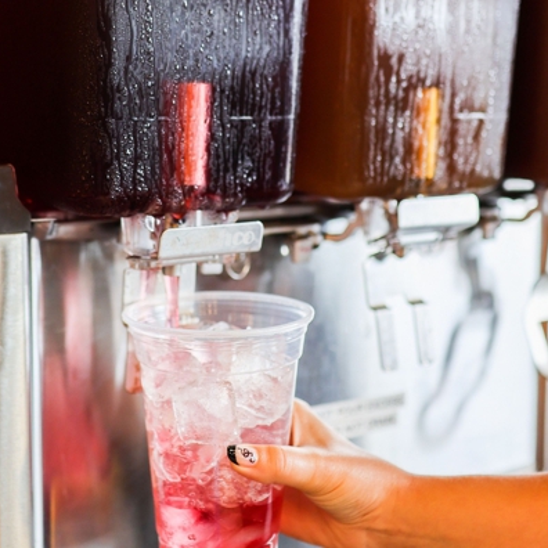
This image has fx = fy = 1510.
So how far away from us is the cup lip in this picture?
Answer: 29.5 inches
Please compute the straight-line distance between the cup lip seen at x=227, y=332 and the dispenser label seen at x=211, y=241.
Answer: 2.0 inches
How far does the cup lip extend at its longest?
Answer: 3.9 inches
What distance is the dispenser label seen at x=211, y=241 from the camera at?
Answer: 30.3 inches
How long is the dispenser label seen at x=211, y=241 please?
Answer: 2.1 inches
